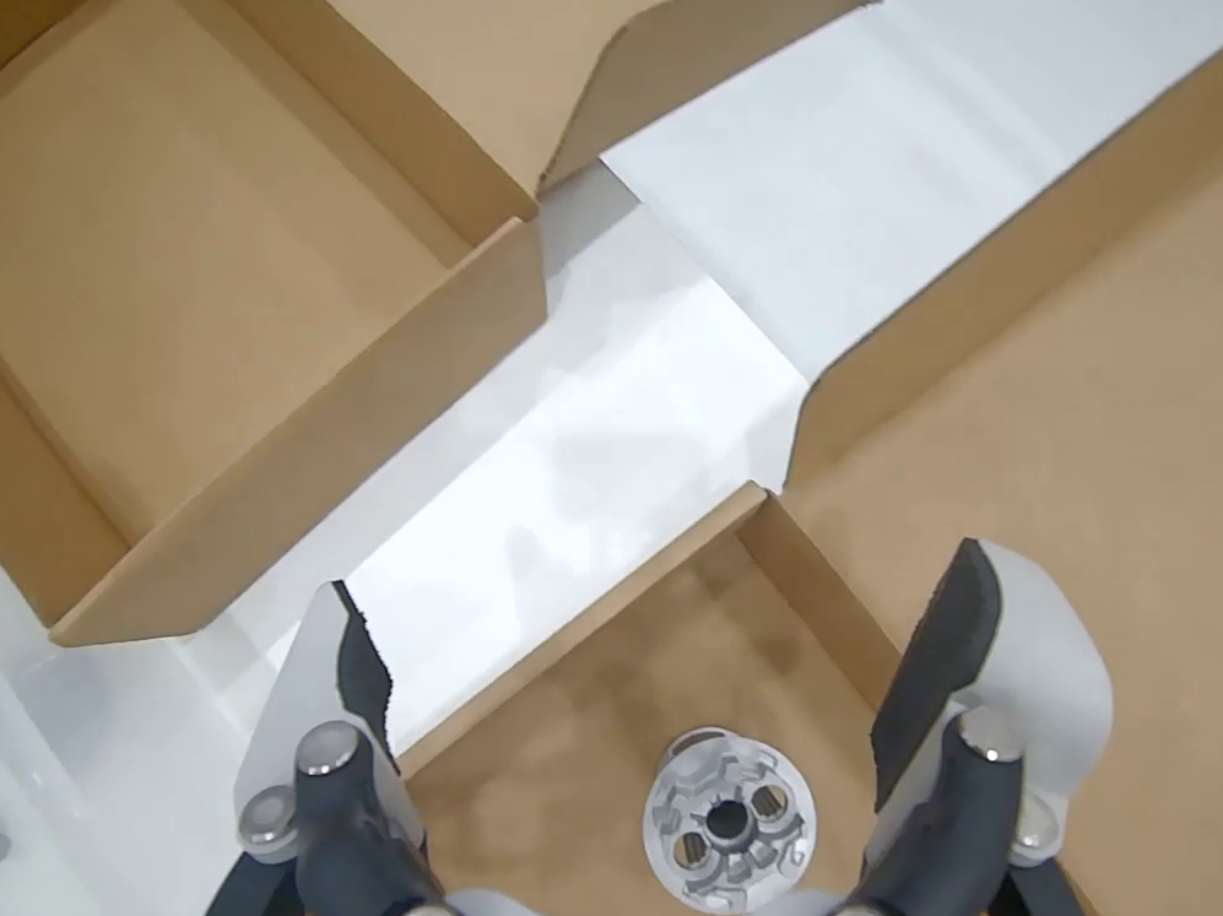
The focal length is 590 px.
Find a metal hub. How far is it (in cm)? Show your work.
Pixel: (730, 812)
Opposite edges: (696, 909), (763, 744)
Apparent size = √((763 - 696)² + (909 - 744)²) = 178 px
Actual size ≈ 5.7 cm
Distance = focal length · actual size / apparent size = 590 · 5.7 / 178 = 18.9 cm
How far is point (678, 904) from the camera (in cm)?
24.4
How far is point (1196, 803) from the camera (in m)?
0.174
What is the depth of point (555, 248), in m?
0.272
